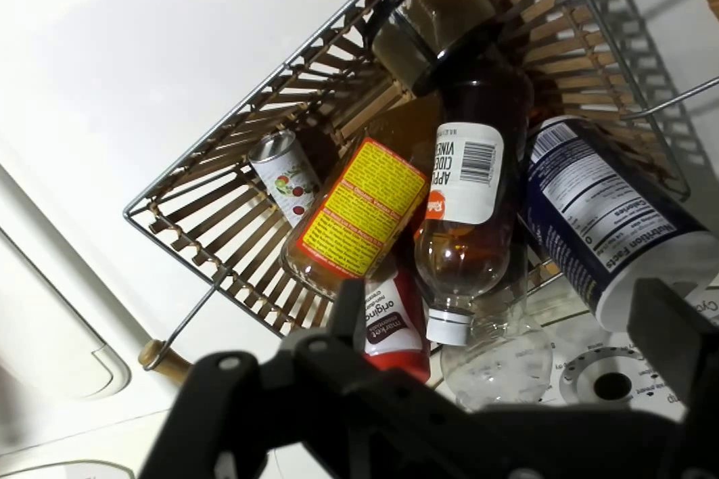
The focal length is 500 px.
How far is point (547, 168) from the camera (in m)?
0.34
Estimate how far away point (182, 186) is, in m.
0.39
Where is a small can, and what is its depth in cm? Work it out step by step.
Position in the image: (276, 156)
Endpoints: (267, 189), (309, 163)
Span in the image = √((309 - 267)² + (189 - 163)²) = 49 px
Real span ≈ 3.9 cm
Depth = focal length · real span / span in the image = 500 · 3.9 / 49 = 39.8 cm
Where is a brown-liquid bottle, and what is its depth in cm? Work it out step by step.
Position in the image: (487, 95)
Endpoints: (450, 343), (492, 60)
Span in the image = √((492 - 450)² + (343 - 60)²) = 286 px
Real span ≈ 18.5 cm
Depth = focal length · real span / span in the image = 500 · 18.5 / 286 = 32.3 cm
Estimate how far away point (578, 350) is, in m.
0.50
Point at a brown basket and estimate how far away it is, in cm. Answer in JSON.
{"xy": [207, 214], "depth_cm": 42.4}
